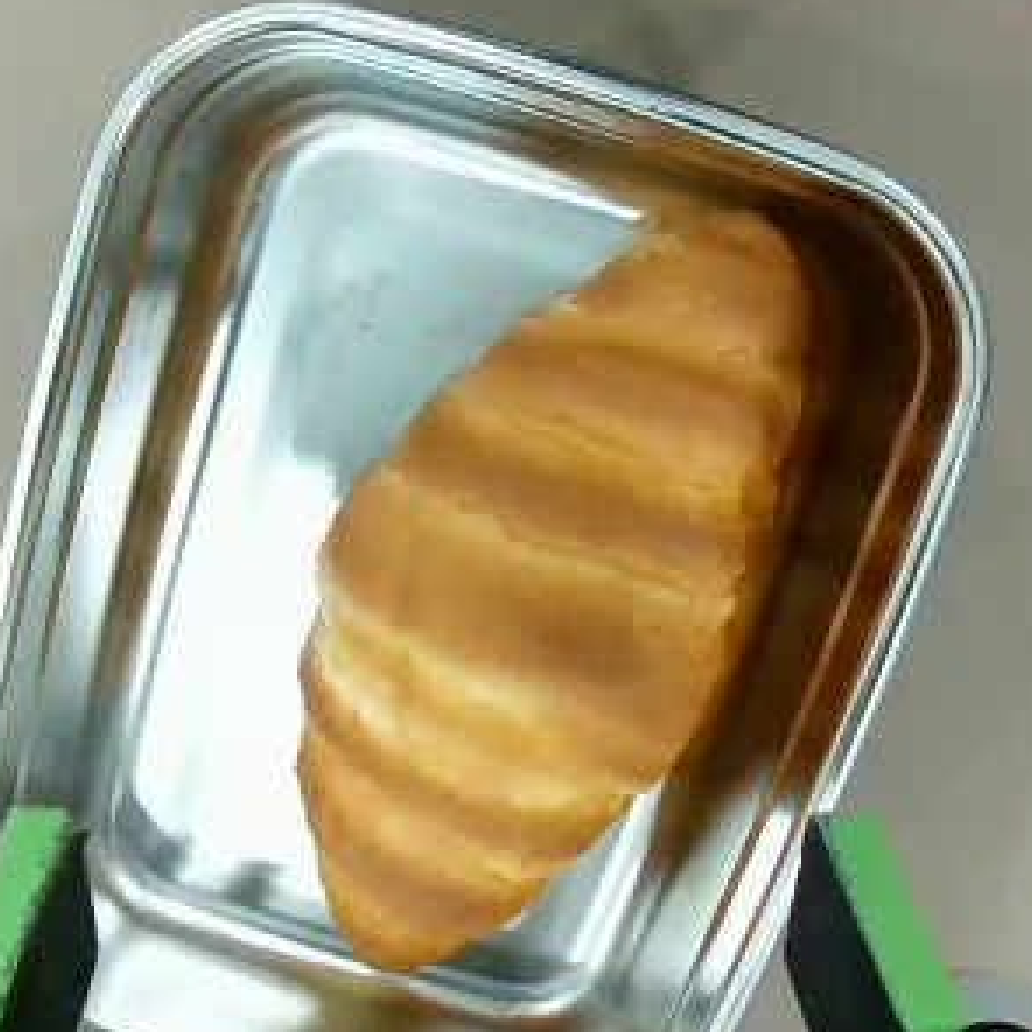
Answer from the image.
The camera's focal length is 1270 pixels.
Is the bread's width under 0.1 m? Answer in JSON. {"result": true}
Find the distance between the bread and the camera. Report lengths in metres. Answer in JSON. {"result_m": 0.184}
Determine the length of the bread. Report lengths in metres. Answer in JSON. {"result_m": 0.115}
